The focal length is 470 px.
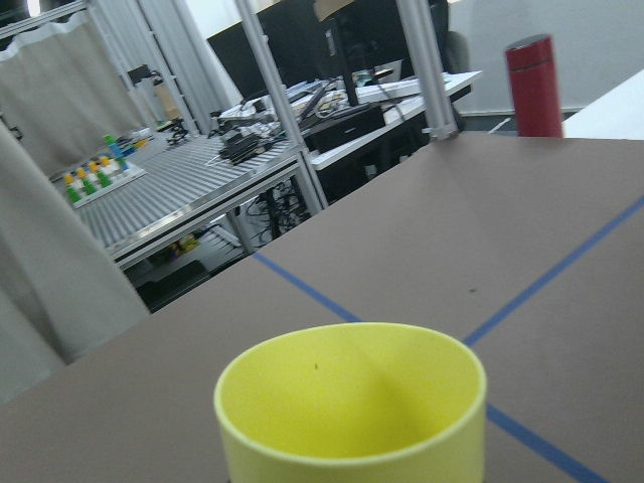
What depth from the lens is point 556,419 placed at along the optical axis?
0.956 ft

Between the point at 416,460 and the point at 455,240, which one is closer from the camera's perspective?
the point at 416,460

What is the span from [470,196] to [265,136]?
3.330 feet

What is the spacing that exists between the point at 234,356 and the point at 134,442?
0.12 metres

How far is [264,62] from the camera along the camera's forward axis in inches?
45.43

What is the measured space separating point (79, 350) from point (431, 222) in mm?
956

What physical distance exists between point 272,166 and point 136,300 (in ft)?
1.59

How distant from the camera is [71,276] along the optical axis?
1.08m

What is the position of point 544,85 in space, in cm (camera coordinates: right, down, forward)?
(35.9, -25.5, 75.0)

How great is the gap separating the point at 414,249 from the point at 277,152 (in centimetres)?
88.7

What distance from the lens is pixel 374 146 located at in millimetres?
1421

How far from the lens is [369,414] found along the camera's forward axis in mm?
163

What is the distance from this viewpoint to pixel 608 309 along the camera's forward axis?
0.35 metres

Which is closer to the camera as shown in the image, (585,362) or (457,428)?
(457,428)

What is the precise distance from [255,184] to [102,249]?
409mm

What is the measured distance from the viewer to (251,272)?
0.65m

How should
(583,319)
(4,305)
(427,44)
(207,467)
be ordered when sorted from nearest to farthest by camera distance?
1. (583,319)
2. (207,467)
3. (427,44)
4. (4,305)

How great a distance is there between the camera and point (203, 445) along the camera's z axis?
1.300ft

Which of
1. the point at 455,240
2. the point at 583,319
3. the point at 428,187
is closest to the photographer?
the point at 583,319

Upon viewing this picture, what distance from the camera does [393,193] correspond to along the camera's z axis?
696 mm

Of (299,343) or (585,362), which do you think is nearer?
(299,343)

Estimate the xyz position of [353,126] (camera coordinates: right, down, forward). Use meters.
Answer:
(0.096, -0.355, 1.416)

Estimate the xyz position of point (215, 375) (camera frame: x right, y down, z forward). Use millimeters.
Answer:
(-108, 135, 477)
